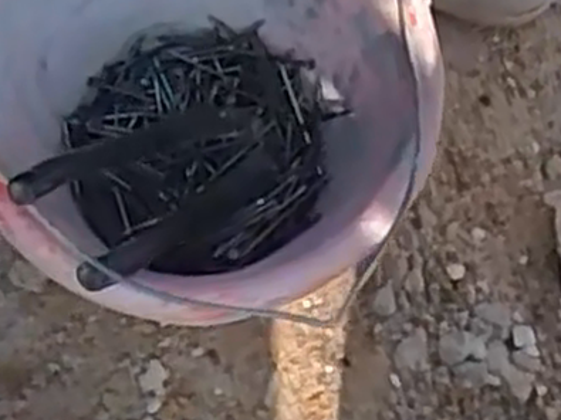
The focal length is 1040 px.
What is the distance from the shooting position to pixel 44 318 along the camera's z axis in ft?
2.077

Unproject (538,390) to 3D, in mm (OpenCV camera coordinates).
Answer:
(165, 116, 687)

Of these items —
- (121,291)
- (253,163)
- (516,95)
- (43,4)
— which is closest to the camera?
(121,291)

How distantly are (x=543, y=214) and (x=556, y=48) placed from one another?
0.384 feet

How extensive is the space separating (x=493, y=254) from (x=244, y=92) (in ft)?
0.661

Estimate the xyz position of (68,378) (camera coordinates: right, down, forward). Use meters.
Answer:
(-0.129, 0.102, 0.629)

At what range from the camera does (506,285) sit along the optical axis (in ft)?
2.306

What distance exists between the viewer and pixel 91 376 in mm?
632

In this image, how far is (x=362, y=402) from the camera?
664mm

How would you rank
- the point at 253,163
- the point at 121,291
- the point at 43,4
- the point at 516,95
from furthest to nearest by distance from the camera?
1. the point at 516,95
2. the point at 253,163
3. the point at 43,4
4. the point at 121,291

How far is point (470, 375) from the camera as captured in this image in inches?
26.88

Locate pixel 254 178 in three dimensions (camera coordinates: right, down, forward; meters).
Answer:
(-0.016, -0.019, 0.624)

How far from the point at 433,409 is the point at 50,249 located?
29.9cm

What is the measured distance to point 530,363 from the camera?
69.1 cm

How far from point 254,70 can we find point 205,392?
7.94 inches

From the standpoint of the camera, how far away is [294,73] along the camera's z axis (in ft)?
2.113

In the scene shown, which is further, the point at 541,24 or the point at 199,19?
the point at 541,24

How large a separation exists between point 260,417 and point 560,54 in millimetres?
325

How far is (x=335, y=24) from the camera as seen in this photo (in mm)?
594

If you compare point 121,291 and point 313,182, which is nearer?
point 121,291

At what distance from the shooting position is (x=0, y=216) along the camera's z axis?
490 millimetres

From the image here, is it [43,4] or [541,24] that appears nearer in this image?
[43,4]

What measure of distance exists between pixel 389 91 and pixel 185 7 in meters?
0.159
